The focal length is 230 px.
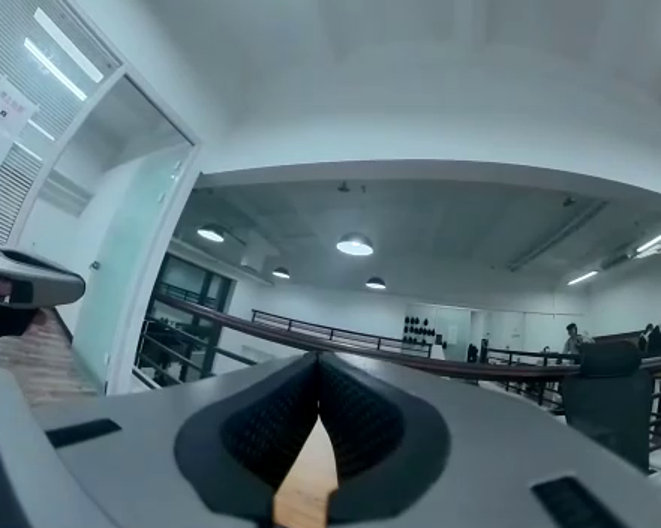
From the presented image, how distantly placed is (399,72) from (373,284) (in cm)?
500.9

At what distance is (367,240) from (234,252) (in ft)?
12.931

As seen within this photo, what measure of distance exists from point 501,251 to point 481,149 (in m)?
4.762

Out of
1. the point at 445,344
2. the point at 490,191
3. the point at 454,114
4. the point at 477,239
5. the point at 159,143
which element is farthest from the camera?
the point at 445,344

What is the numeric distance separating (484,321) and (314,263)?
5.422m

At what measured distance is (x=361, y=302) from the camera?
6.765 metres

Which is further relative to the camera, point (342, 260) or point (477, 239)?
point (342, 260)

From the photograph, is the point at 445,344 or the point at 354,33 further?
the point at 445,344

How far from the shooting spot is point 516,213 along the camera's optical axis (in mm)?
3559

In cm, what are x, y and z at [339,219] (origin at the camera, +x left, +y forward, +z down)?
(-20.9, 504.5, -99.7)

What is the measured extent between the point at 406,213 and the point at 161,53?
4.446 metres

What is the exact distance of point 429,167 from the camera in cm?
144.4

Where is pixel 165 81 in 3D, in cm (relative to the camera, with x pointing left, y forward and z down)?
(152.4, 139.4, -165.5)

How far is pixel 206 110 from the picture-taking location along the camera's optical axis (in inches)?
73.55

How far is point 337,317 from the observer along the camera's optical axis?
269.60 inches

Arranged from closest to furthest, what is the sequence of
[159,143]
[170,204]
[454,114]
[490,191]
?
[454,114], [170,204], [159,143], [490,191]

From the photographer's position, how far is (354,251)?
3.378 metres

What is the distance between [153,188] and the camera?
1816 millimetres

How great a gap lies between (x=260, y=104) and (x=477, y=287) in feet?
21.825

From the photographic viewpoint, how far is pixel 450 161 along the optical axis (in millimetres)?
1346

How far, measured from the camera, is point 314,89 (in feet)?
6.573

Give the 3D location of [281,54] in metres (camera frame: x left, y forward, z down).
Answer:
(0.560, 1.973, -2.439)

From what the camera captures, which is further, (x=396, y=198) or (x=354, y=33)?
(x=396, y=198)
